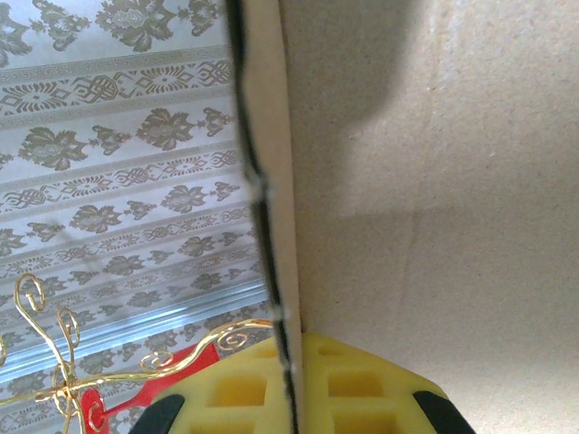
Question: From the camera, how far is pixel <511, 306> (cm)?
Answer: 13.7 cm

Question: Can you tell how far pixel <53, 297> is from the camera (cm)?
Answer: 65.8 cm

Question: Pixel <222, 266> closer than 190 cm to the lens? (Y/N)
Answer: Y

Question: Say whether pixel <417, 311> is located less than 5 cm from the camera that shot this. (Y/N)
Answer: N

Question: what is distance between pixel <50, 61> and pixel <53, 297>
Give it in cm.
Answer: 46.9 cm

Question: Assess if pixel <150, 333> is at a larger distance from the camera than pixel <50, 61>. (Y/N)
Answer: Y

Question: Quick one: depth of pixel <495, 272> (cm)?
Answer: 12.8 cm

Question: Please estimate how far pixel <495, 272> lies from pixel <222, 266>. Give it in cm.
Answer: 69.3 cm

